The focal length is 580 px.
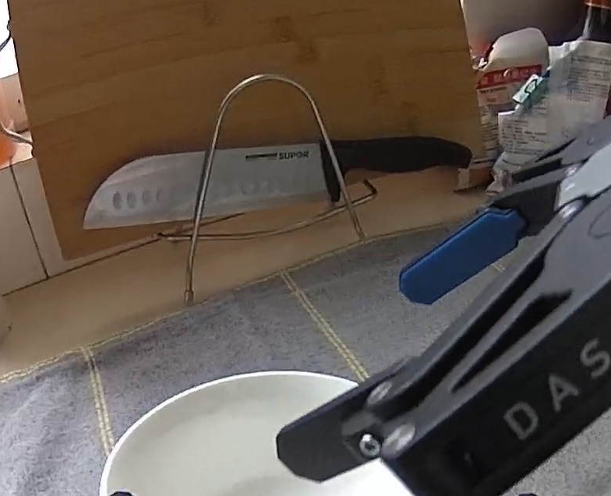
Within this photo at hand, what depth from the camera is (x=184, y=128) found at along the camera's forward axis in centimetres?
39.8

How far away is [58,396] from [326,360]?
6.80 inches

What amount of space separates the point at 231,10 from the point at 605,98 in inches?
13.68

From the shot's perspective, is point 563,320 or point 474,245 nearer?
point 563,320

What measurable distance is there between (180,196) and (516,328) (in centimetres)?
33.0

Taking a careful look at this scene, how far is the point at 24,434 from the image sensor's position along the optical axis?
306 millimetres

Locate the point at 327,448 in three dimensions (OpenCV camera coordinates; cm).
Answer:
(0.5, 5.0, 13.8)

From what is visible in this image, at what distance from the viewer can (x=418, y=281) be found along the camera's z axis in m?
0.218

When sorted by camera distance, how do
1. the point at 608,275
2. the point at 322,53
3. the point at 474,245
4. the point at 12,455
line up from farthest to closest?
1. the point at 322,53
2. the point at 12,455
3. the point at 474,245
4. the point at 608,275

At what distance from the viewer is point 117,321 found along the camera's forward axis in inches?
15.98

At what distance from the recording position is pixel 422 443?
91mm

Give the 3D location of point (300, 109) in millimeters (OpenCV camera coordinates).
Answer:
(-4, -104, 424)

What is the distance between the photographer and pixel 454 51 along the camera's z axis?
0.471 meters

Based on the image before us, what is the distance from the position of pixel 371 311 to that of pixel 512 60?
0.320m

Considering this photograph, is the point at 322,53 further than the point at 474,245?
Yes

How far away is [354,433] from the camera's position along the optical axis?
0.128 metres

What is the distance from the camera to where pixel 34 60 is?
1.157ft

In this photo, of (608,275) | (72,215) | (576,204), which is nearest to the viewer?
(608,275)

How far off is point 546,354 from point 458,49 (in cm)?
44.1

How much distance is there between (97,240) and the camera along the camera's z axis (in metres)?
0.389

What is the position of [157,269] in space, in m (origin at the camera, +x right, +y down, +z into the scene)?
(-0.121, 0.015, 0.464)

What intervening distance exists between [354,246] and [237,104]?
0.475 feet

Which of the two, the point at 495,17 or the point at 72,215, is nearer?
the point at 72,215
